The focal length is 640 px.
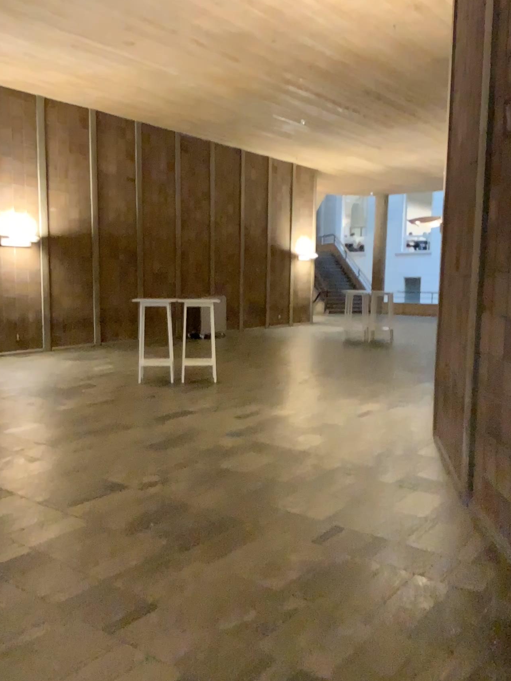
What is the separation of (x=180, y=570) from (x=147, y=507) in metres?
0.92

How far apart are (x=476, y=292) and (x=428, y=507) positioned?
4.78 ft

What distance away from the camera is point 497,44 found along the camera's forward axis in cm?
362

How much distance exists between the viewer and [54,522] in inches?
153

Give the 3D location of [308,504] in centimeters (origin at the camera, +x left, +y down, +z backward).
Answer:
(-36, 110, -429)

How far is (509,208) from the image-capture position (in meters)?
3.79

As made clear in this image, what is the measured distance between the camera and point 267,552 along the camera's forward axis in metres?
3.55

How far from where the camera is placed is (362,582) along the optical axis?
3.23 metres

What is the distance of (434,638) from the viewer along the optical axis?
2.72 m

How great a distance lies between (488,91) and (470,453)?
2.27 metres

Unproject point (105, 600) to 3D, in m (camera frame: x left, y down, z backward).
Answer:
(0.71, 1.22, -2.99)

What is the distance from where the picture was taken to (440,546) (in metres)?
3.66

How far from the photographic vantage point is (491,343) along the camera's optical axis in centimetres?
394

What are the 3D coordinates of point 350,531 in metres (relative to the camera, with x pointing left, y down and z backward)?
(-0.58, 1.15, -3.86)

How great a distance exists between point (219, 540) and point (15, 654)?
4.46 feet

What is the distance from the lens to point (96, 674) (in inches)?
96.4
